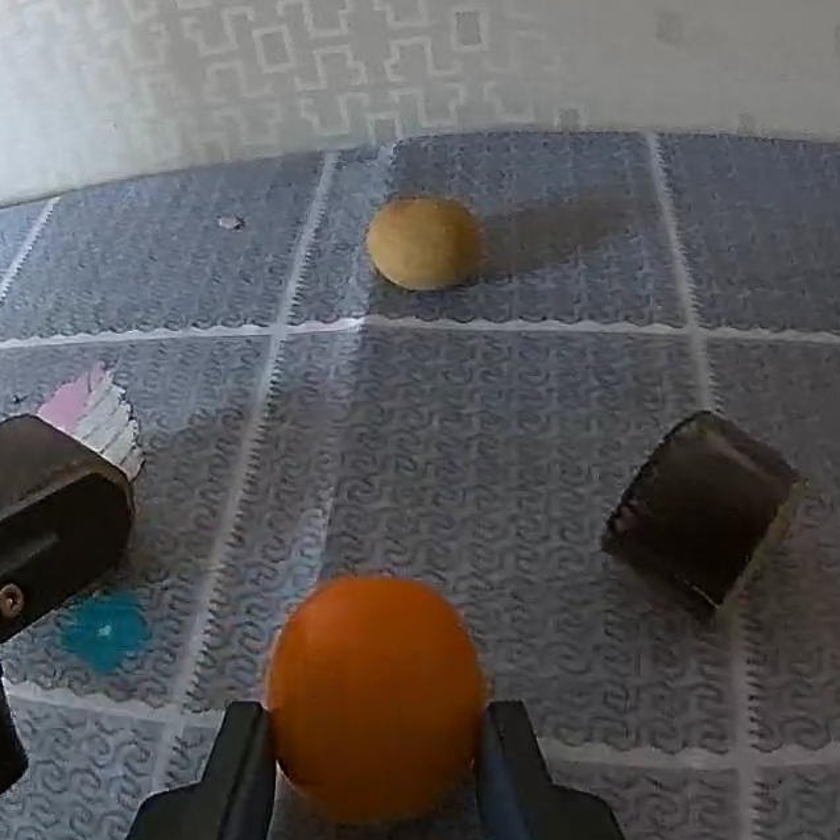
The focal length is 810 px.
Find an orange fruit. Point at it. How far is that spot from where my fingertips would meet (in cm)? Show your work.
Where the fingertips would meet: pixel (379, 733), depth ≈ 12.9 cm
Orange fruit: pixel (372, 681), depth ≈ 11.6 cm
Forward = object depth − fingertip depth = 11.6 − 12.9 = -1.3 cm
Right of the fingertips ≈ -0.1 cm
Down from the fingertips ≈ -1.2 cm
Total distance = √(forward² + right² + down²) = √((-1.3)² + (-0.1)² + (-1.2)²) = 1.8 cm
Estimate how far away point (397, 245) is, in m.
0.196
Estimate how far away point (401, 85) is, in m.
0.243
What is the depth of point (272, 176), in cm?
25.3
